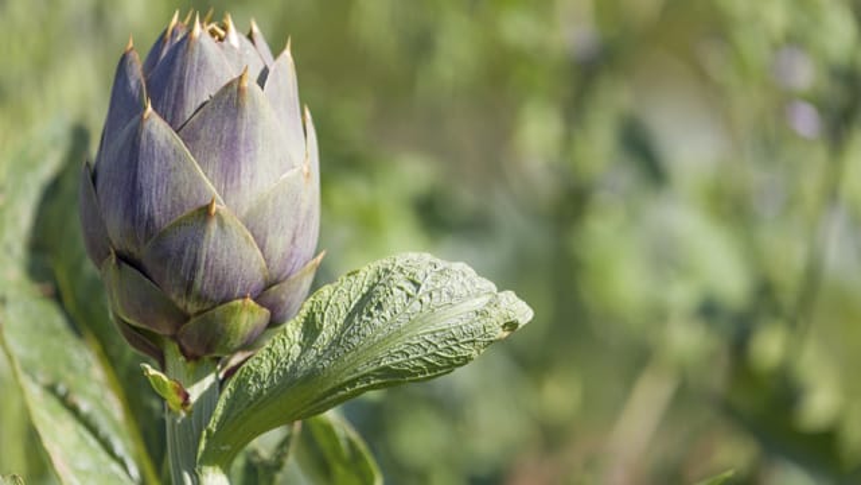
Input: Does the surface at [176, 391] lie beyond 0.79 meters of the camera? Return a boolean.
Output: false
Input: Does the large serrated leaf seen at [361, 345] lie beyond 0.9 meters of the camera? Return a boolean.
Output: false
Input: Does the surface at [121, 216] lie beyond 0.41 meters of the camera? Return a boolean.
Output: true
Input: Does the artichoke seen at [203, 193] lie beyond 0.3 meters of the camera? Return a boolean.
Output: true
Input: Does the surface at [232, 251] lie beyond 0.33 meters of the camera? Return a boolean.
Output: true
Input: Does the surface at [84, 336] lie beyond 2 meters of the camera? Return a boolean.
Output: false
